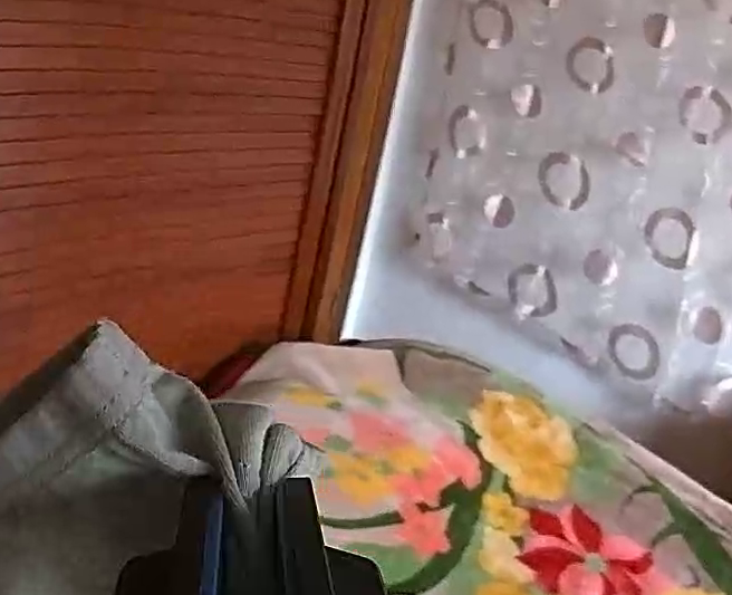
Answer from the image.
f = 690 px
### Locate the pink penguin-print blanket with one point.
I can't tell, because I don't see any pink penguin-print blanket.

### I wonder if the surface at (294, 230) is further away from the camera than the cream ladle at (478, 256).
I can't see the cream ladle here.

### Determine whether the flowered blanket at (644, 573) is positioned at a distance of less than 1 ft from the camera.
Nope.

